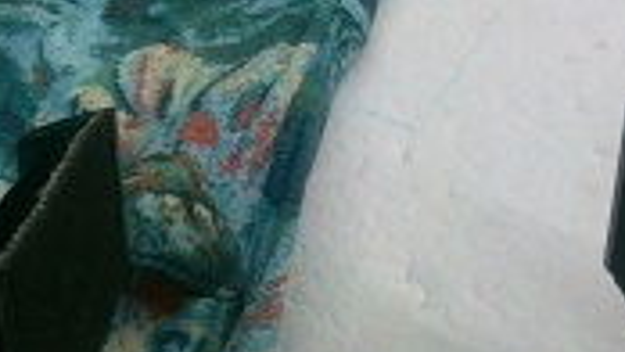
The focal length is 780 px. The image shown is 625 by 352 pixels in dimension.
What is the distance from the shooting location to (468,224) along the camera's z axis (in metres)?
0.149

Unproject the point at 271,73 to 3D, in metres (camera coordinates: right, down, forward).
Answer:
(-0.008, -0.020, 0.151)

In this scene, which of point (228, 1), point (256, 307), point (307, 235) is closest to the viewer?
point (256, 307)

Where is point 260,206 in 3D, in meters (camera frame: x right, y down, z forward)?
(-0.009, 0.005, 0.134)

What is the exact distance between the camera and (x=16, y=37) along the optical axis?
0.178 metres

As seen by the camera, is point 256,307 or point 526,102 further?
point 526,102

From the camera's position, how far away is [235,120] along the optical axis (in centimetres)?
14.1

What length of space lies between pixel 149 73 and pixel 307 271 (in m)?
0.056

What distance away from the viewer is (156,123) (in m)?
0.148

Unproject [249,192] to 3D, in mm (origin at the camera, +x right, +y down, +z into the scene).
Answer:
(-11, 3, 133)

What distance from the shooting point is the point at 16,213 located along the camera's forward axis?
0.074 meters

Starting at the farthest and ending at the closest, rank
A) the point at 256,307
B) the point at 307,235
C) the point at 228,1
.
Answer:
the point at 228,1, the point at 307,235, the point at 256,307

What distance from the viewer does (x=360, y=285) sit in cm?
14.1

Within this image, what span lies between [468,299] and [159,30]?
0.298 ft

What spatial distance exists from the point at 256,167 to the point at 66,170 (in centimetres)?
5.5

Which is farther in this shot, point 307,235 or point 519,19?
point 519,19

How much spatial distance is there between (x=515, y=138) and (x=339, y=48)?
41 mm

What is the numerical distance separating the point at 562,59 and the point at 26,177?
131mm

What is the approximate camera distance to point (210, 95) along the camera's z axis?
150 millimetres

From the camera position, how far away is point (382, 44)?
18.2 cm

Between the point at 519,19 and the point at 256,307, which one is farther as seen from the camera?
the point at 519,19

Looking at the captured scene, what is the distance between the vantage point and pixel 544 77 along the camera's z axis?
0.569 feet

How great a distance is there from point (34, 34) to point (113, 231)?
0.100m
